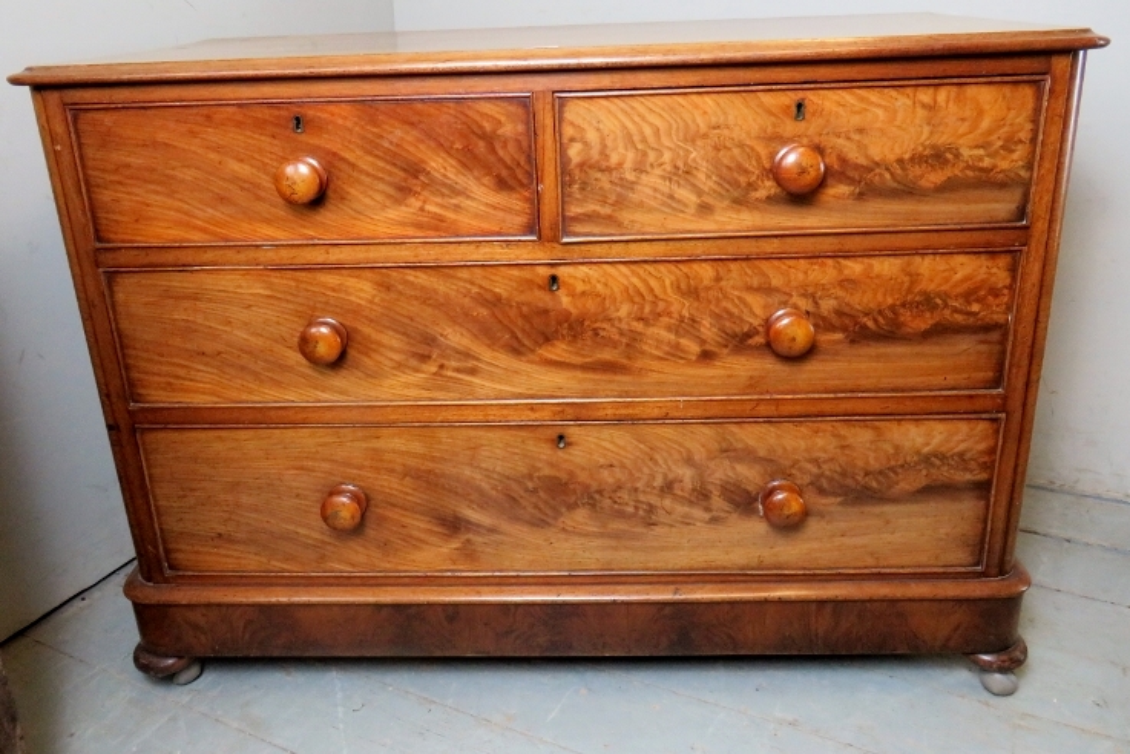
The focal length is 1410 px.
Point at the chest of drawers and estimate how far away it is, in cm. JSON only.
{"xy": [572, 330], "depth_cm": 165.2}
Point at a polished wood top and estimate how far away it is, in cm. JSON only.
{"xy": [568, 45], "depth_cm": 157.5}
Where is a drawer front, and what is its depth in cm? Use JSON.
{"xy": [569, 327], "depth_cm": 165.1}
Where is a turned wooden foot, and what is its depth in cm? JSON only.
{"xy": [167, 665], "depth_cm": 182.7}
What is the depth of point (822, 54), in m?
1.513
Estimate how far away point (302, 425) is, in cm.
170.6
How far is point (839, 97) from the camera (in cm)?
154.2
